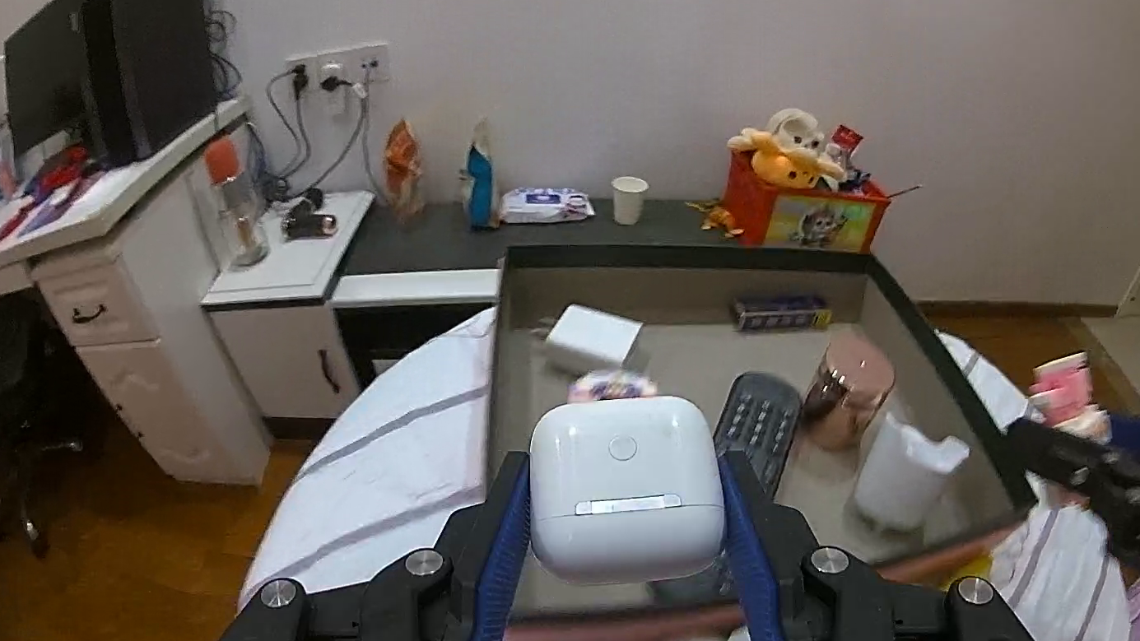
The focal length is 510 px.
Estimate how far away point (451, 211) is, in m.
1.076
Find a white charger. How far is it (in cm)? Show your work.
Pixel: (584, 341)
Edge pixels: (550, 331), (633, 355)
Size in pixels = √((633 - 550)² + (355 - 331)²) = 86 px
Actual size ≈ 5.3 cm
Distance = focal length × actual size / size in pixels = 510 × 5.3 / 86 = 31.4 cm
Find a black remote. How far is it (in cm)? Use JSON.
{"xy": [758, 419], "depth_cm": 27.8}
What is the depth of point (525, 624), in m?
0.160
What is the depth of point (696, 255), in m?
0.345
